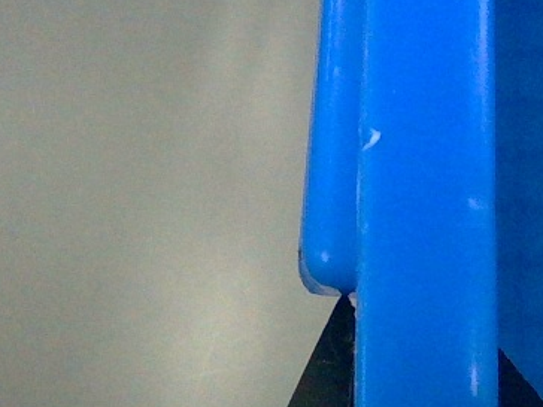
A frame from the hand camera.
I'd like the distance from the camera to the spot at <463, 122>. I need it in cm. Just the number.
6.4

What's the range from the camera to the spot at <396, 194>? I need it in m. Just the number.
0.064

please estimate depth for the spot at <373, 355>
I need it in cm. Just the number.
6.2

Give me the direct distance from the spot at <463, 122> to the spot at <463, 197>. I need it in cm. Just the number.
0.8

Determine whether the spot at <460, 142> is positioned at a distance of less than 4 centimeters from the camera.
No.

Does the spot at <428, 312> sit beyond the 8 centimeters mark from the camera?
No.

